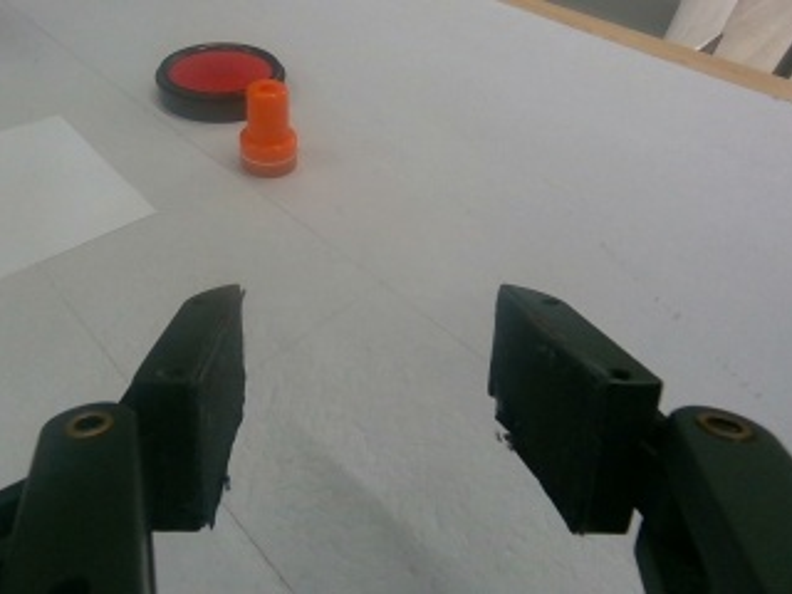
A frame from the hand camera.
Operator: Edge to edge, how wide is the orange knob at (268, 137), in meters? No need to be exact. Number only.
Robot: 0.02
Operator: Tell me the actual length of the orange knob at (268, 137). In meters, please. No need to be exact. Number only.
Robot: 0.04
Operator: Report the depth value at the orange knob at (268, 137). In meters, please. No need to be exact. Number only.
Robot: 0.23
